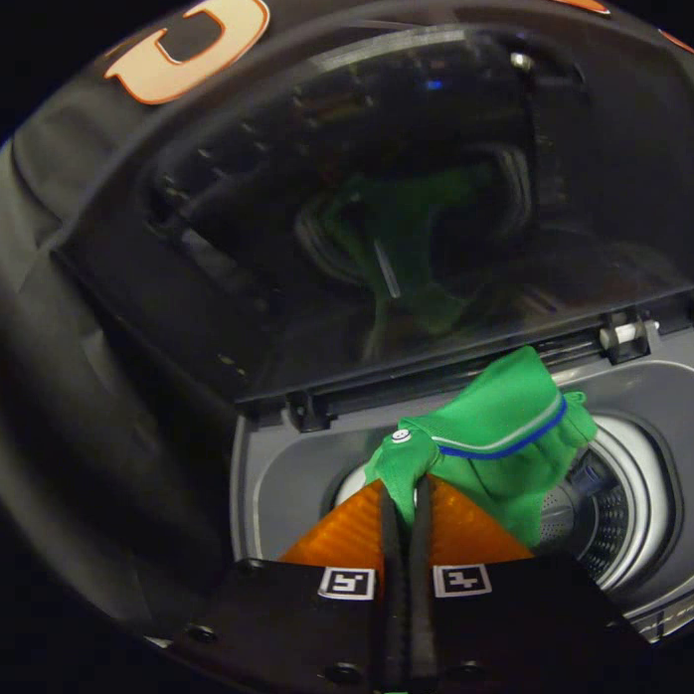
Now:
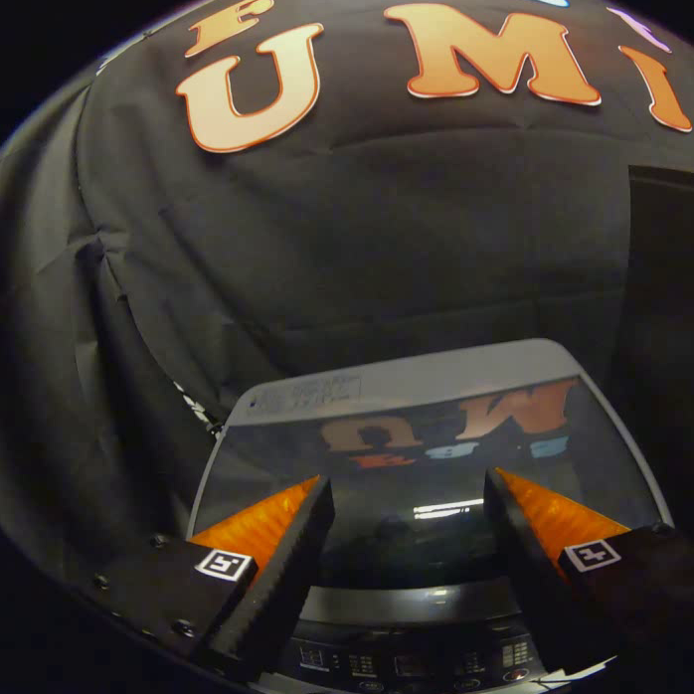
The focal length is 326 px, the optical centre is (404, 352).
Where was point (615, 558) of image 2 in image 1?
on the gripper
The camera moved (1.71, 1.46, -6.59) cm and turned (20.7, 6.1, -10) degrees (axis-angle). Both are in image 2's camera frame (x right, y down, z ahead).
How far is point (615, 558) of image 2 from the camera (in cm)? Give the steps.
Same point in image 1: it moves with the camera, so can't triangulate
Depth: about 6.0 cm
